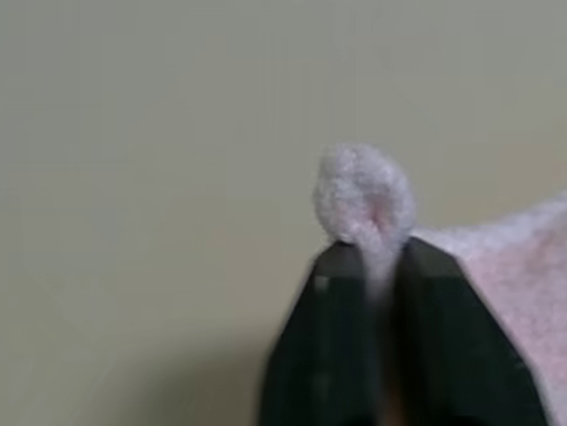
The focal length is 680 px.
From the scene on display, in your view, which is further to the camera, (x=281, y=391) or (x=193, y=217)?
(x=193, y=217)

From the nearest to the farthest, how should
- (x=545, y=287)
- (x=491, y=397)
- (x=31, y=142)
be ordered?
(x=491, y=397) → (x=545, y=287) → (x=31, y=142)

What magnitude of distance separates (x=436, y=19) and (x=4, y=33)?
171mm

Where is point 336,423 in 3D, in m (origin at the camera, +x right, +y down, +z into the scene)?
(0.006, 0.025, 0.079)

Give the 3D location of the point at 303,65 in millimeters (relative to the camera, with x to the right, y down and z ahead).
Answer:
(8, -53, 245)

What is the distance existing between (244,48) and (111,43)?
0.053 meters

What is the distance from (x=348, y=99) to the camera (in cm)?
23.1

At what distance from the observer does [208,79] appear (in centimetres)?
24.6

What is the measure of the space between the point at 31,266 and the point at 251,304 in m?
0.066

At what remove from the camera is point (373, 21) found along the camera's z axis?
0.846 ft

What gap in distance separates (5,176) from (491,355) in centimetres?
18.3

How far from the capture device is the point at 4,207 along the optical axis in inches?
8.46

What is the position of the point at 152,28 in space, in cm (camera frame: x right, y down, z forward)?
(-5.1, -7.2, 27.0)

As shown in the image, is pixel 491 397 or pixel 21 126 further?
pixel 21 126

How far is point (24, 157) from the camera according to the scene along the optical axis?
229mm

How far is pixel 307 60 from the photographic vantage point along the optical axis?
247 mm

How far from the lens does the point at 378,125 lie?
0.726 feet

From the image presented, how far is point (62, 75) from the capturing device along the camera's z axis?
10.08 inches

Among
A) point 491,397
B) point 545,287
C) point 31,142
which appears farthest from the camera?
point 31,142

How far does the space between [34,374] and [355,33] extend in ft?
0.532

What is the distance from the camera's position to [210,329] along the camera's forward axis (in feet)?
0.590

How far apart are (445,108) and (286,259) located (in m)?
0.079

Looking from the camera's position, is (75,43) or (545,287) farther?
(75,43)
